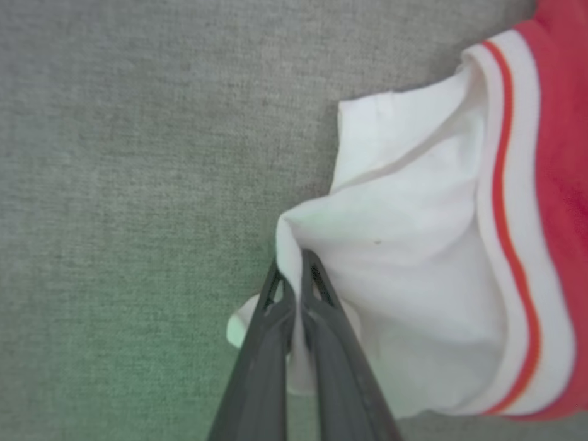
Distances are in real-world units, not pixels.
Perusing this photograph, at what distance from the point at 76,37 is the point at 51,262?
0.225 feet

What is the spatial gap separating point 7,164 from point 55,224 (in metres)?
0.022

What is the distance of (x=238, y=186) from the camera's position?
0.316 feet

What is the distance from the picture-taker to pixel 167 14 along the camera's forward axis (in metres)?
0.092

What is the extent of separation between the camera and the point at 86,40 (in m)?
0.090

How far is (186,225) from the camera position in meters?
0.096

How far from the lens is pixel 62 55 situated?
8.9 cm

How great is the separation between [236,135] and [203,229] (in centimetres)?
3.1

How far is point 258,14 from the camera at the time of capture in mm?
94

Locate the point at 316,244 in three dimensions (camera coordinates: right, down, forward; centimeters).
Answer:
(0.7, 0.7, 9.1)

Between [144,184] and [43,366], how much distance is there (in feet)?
0.221

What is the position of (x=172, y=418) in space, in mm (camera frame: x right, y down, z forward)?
(-41, 67, 105)

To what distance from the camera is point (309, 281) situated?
0.267 ft

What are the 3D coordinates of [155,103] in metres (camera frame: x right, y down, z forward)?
(-0.042, -0.036, 0.092)

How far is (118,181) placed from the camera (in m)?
0.093

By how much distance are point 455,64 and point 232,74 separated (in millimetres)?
74

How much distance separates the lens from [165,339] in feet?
0.327

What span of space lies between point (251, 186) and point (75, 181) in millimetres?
52
